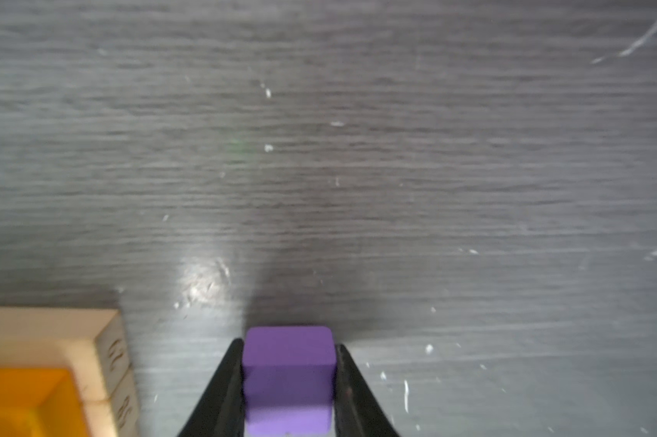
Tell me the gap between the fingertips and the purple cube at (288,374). 0.6 in
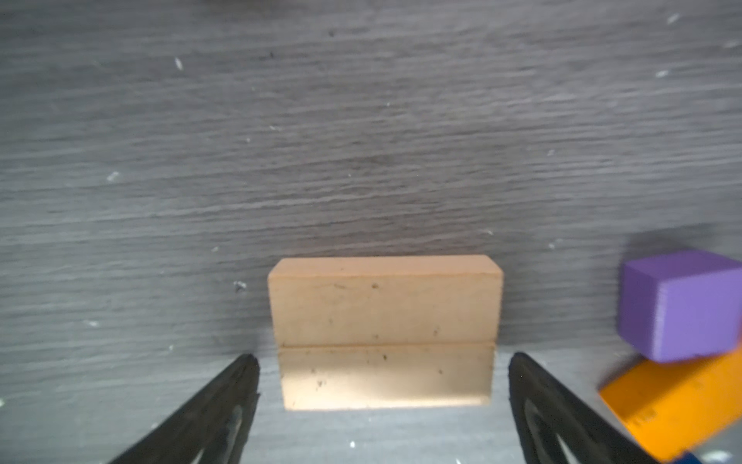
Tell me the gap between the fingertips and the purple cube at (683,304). 4.1 in
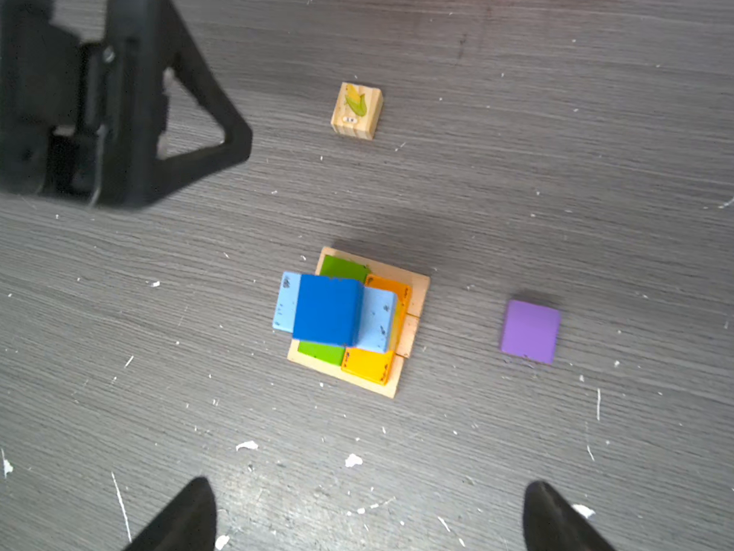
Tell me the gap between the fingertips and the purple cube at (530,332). 6.9 in
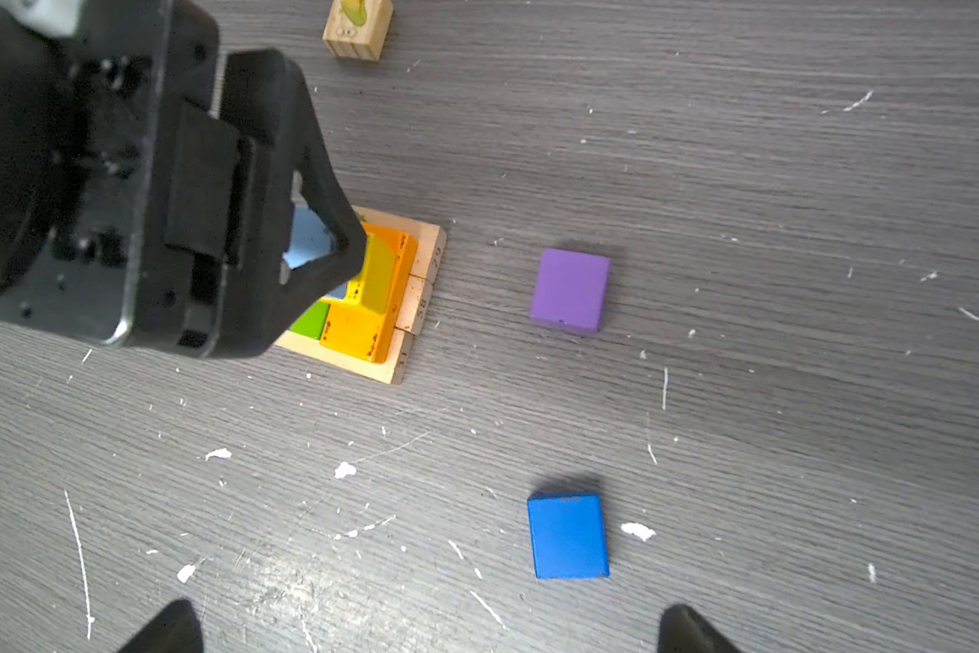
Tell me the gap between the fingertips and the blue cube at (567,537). 5.4 in
